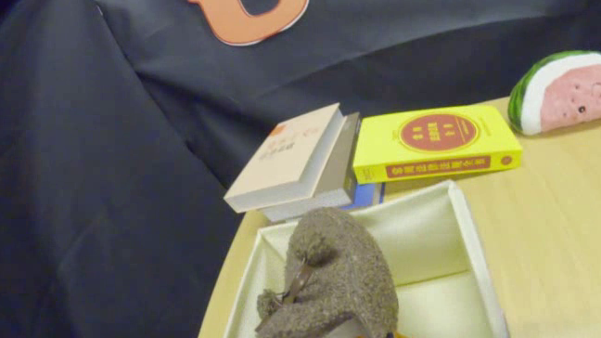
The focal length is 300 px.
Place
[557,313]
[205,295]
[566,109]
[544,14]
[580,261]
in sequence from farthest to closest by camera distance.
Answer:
[205,295] → [544,14] → [566,109] → [580,261] → [557,313]

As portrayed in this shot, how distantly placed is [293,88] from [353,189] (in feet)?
1.437

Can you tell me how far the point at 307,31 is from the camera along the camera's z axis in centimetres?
69.1

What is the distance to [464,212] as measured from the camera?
0.174 meters

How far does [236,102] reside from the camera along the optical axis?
0.829 meters

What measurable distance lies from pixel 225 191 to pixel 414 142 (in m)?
0.695

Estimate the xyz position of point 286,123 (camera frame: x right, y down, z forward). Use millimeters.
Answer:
(-35, -113, 660)

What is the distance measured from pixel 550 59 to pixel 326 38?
1.693ft

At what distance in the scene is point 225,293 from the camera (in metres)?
0.444

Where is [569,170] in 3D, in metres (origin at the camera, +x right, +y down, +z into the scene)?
(0.383, -0.011, 0.306)

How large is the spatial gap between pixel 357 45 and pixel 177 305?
929mm

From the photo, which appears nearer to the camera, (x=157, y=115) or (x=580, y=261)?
(x=580, y=261)

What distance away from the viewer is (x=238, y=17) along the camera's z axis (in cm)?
70.7

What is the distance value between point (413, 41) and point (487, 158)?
1.427ft

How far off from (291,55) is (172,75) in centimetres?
38.5

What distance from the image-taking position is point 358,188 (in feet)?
1.566

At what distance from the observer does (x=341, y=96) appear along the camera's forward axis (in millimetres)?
760

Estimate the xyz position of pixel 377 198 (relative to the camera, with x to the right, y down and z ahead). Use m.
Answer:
(0.116, 0.051, 0.442)

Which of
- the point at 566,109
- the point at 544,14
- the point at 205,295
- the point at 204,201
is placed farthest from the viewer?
the point at 204,201

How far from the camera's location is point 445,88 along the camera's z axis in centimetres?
67.3

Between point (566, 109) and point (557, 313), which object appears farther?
point (566, 109)

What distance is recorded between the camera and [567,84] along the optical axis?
32.8 cm
